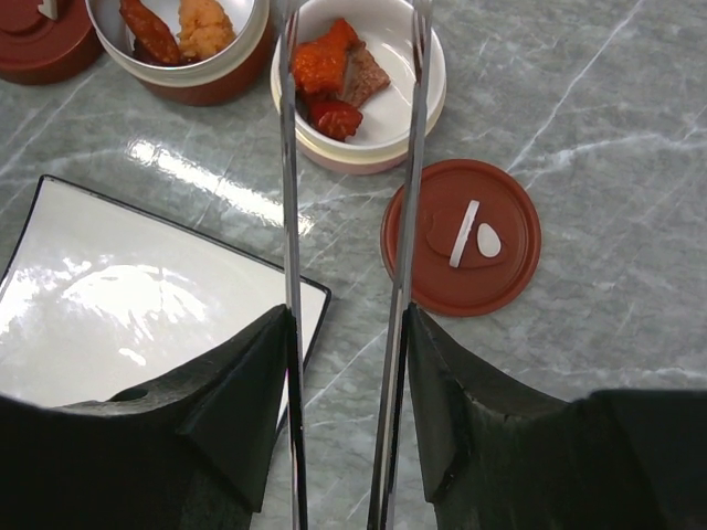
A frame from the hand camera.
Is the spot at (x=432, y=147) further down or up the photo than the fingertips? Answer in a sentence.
The spot at (x=432, y=147) is further up in the photo.
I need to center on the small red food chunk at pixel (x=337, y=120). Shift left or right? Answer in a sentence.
The answer is left.
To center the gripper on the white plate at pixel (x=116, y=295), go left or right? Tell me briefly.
Easy: left.
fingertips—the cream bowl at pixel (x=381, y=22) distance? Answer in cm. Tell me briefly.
Around 23.7 cm, I'd say.
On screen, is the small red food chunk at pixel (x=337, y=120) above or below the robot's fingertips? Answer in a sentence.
The small red food chunk at pixel (x=337, y=120) appears above the robot's fingertips in the photo.
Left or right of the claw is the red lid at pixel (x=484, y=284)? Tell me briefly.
The red lid at pixel (x=484, y=284)? right.
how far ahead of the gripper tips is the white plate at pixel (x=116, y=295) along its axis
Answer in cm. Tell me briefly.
Approximately 9.4 cm.
